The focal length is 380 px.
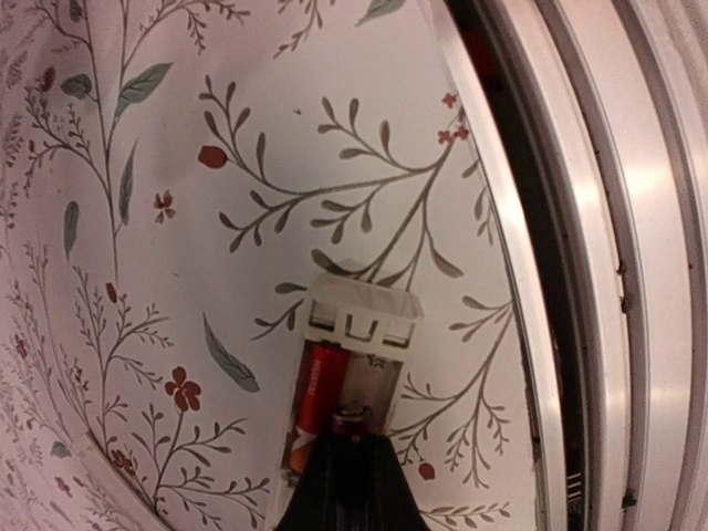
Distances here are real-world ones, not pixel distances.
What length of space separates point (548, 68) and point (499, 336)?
0.266ft

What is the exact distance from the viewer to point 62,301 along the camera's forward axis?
13.7 centimetres

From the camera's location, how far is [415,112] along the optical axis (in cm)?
9.9

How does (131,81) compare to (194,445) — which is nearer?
(131,81)

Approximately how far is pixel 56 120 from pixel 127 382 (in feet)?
0.390

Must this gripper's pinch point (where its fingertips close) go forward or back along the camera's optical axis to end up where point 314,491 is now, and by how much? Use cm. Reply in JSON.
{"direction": "back", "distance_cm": 2.7}

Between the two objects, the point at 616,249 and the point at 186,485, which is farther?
the point at 186,485

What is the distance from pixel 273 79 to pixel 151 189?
5.7 centimetres

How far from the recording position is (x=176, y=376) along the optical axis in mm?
129

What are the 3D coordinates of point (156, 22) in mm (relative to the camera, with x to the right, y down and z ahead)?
(-72, -88, 108)

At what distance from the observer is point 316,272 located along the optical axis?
0.112 m

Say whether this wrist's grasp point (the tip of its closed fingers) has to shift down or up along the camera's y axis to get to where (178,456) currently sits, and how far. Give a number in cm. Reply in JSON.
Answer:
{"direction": "down", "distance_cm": 3.3}

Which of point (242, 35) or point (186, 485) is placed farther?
point (186, 485)

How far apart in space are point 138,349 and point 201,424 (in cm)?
3.9

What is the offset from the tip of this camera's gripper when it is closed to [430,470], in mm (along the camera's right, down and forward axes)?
(28, 22, 23)

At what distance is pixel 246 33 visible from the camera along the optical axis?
0.104 metres

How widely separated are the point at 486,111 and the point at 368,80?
3.5cm

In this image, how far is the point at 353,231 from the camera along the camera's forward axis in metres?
0.108

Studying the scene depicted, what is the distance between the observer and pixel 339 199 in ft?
0.352

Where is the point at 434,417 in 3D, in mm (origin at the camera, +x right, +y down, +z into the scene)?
(27, 51, 113)

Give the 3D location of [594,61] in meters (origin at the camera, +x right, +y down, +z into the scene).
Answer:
(0.073, -0.059, 0.085)

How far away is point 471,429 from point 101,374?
154 millimetres

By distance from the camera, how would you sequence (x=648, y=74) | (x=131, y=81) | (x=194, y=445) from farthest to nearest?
(x=194, y=445), (x=131, y=81), (x=648, y=74)

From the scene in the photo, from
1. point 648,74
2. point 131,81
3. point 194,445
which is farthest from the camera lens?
point 194,445

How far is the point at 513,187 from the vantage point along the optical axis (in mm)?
100

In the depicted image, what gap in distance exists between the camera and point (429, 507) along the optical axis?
119mm

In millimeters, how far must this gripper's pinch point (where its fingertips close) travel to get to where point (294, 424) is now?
17
